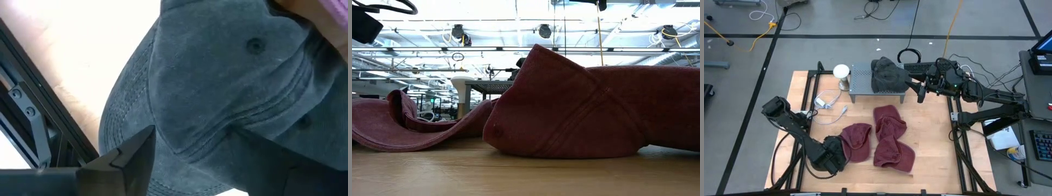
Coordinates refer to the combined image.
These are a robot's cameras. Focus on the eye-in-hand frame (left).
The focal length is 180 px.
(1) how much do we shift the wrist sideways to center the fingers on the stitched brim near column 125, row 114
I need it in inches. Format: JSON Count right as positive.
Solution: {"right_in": -1.8}
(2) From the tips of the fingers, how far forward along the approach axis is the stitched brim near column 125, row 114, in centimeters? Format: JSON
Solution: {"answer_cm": 1.5}
